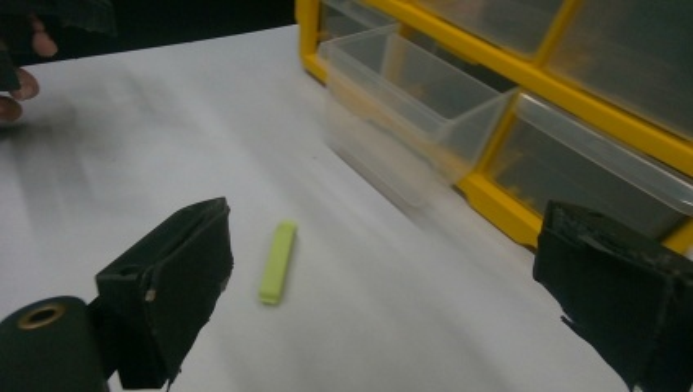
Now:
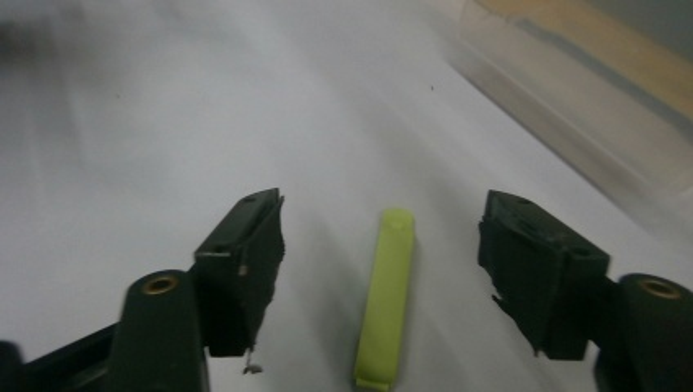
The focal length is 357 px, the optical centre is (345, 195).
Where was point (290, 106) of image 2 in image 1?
[227, 167]
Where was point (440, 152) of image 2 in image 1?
[315, 192]
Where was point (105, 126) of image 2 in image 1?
[106, 178]
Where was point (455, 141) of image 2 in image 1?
[324, 186]
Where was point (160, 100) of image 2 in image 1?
[143, 163]
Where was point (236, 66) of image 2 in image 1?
[193, 143]
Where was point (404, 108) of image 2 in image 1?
[296, 168]
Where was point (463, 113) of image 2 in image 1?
[331, 171]
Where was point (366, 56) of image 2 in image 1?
[276, 139]
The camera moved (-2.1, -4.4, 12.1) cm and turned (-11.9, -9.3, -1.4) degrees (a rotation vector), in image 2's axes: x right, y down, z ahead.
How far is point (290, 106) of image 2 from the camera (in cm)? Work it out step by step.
Same point in image 1: (227, 167)
Lens distortion: small
With the camera's turn undone = (227, 167) rotated by (11.9, 9.3, 1.4) degrees = (287, 90)
Disparity in y = 90 - 106 = -16 px
Pixels from centre = 90 - 195 = -105 px
Depth = (focal length * move down - pixels from centre * move ahead) / disparity = (357 * (-4.4) - (-105) * 12.1) / (-16) = (-1570.8 - (-1270.5)) / (-16) = -300.3 / (-16) = 18.8 cm
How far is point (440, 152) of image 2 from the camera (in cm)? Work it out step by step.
Same point in image 1: (315, 192)
Lens distortion: small
With the camera's turn undone = (315, 192) rotated by (11.9, 9.3, 1.4) degrees = (374, 116)
Disparity in x = 374 - 440 = -66 px
Pixels from centre = 374 - 345 = 29 px
Depth = (focal length * move right - pixels from centre * move ahead) / disparity = (357 * (-2.1) - 29 * 12.1) / (-66) = (-749.7 - 350.9) / (-66) = -1100.6 / (-66) = 16.7 cm
